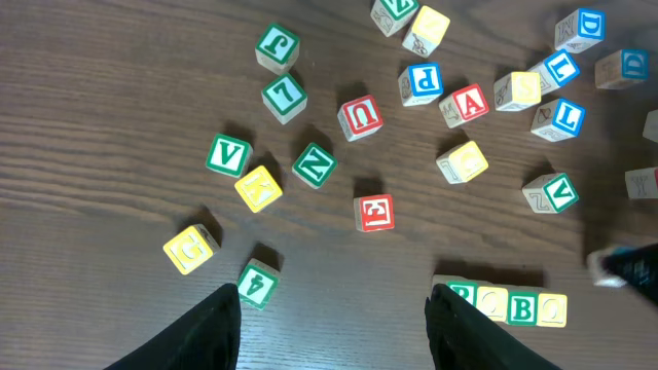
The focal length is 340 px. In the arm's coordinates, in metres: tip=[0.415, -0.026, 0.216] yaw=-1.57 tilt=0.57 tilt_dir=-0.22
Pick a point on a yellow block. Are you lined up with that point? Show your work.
Yellow block: at (259, 190)
Where the gripper would land: (296, 244)
Error right in the image ≈ -0.034 m
Error up in the image ≈ 0.047 m
Image right, in the arm's axes = (cos(yaw), sin(yaw)) = (cos(-1.57), sin(-1.57)) = (0.001, -1.000)
Image up, in the arm's axes = (-sin(yaw), cos(yaw)) = (1.000, 0.001)
Move = error right × image right + error up × image up = -0.034 × (0.001, -1.000) + 0.047 × (1.000, 0.001) = (0.047, 0.034) m
Target = tip + move = (0.415, -0.026) + (0.047, 0.034) = (0.462, 0.008) m
Length of the move = √(0.047² + 0.034²) = 0.058 m
Lined up (within 0.02 m)? 0.058 ≥ 0.02, so no
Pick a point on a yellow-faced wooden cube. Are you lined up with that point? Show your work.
Yellow-faced wooden cube: at (192, 246)
Where the gripper would land: (296, 244)
Error right in the image ≈ -0.086 m
Error up in the image ≈ 0.000 m
Image right, in the arm's axes = (cos(yaw), sin(yaw)) = (cos(-1.57), sin(-1.57)) = (0.001, -1.000)
Image up, in the arm's axes = (-sin(yaw), cos(yaw)) = (1.000, 0.001)
Move = error right × image right + error up × image up = -0.086 × (0.001, -1.000) + 0.000 × (1.000, 0.001) = (0.000, 0.086) m
Target = tip + move = (0.415, -0.026) + (0.000, 0.086) = (0.415, 0.060) m
Length of the move = √(0.000² + 0.086²) = 0.086 m
Lined up (within 0.02 m)? 0.086 ≥ 0.02, so no
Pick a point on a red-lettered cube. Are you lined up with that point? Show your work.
Red-lettered cube: at (360, 117)
Where the gripper would land: (296, 244)
Error right in the image ≈ 0.052 m
Error up in the image ≈ 0.115 m
Image right, in the arm's axes = (cos(yaw), sin(yaw)) = (cos(-1.57), sin(-1.57)) = (0.001, -1.000)
Image up, in the arm's axes = (-sin(yaw), cos(yaw)) = (1.000, 0.001)
Move = error right × image right + error up × image up = 0.052 × (0.001, -1.000) + 0.115 × (1.000, 0.001) = (0.115, -0.052) m
Target = tip + move = (0.415, -0.026) + (0.115, -0.052) = (0.530, -0.078) m
Length of the move = √(0.115² + (-0.052)²) = 0.126 m
Lined up (within 0.02 m)? 0.126 ≥ 0.02, so no
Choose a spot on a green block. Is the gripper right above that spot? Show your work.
Green block: at (316, 163)
Where the gripper would land: (296, 244)
Error right in the image ≈ 0.014 m
Error up in the image ≈ 0.071 m
Image right, in the arm's axes = (cos(yaw), sin(yaw)) = (cos(-1.57), sin(-1.57)) = (0.001, -1.000)
Image up, in the arm's axes = (-sin(yaw), cos(yaw)) = (1.000, 0.001)
Move = error right × image right + error up × image up = 0.014 × (0.001, -1.000) + 0.071 × (1.000, 0.001) = (0.071, -0.014) m
Target = tip + move = (0.415, -0.026) + (0.071, -0.014) = (0.486, -0.040) m
Length of the move = √(0.071² + (-0.014)²) = 0.072 m
Lined up (within 0.02 m)? 0.072 ≥ 0.02, so no
